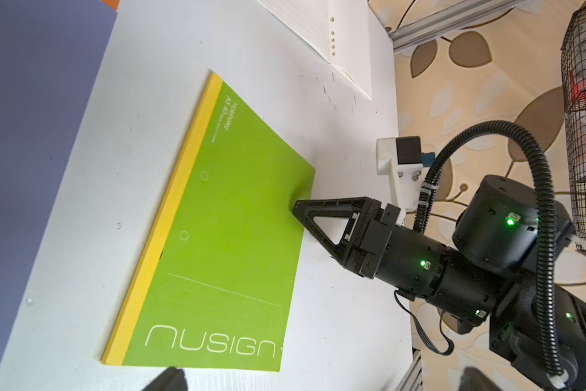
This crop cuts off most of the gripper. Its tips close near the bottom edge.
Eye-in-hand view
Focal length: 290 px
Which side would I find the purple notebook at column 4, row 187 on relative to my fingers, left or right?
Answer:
My answer: left.
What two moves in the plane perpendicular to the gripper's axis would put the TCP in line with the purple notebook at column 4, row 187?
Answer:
Shift 153 mm to the left and 40 mm up.
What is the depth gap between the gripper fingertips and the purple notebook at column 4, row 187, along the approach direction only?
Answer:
Roughly 66 mm ahead of the tips.
